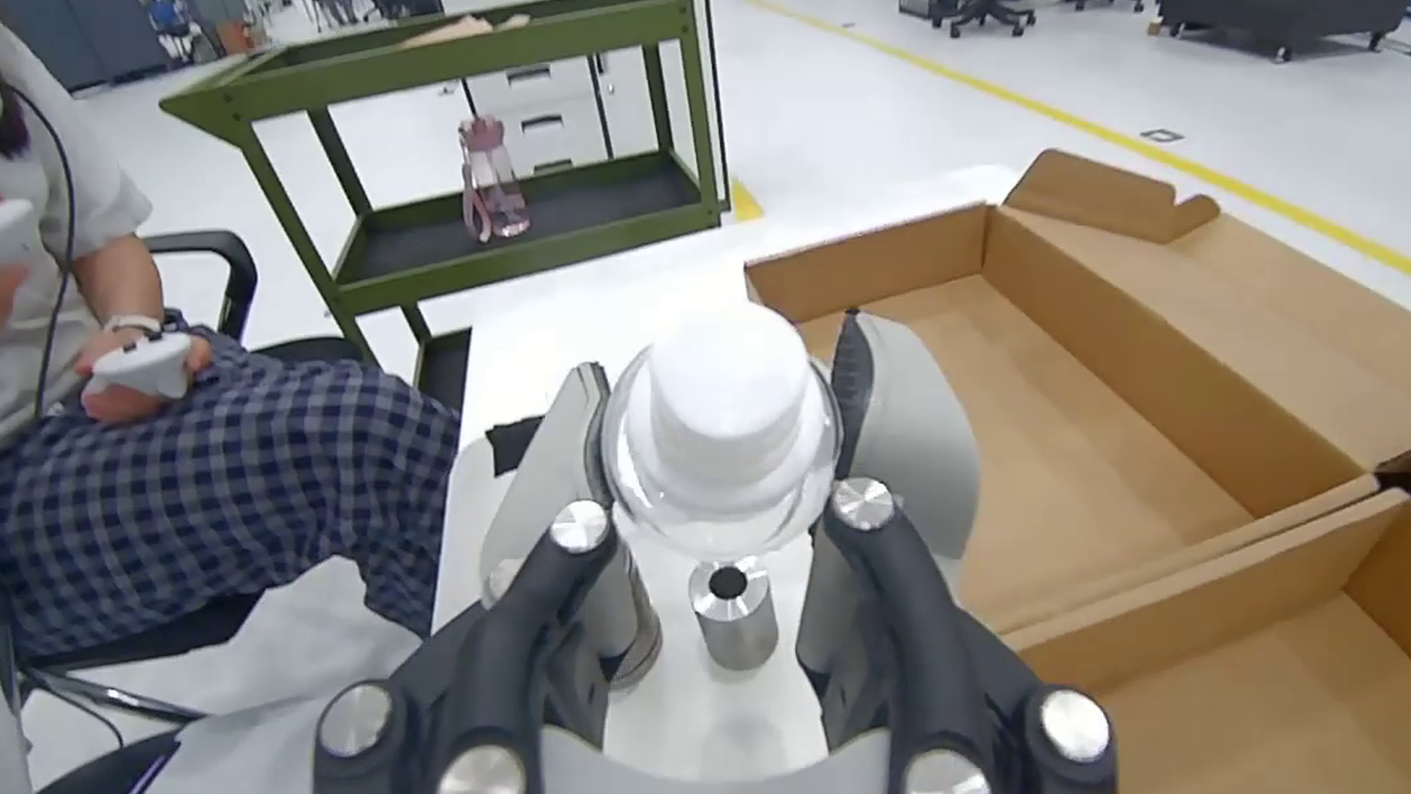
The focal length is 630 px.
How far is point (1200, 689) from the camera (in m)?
0.26
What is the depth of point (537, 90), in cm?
185.7
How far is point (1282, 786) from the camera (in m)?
0.23
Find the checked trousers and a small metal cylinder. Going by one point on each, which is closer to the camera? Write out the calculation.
Checked trousers: pixel (188, 471), depth ≈ 47.1 cm
Small metal cylinder: pixel (733, 609), depth ≈ 28.2 cm
Compare the depths: 28.2 < 47.1
Answer: small metal cylinder
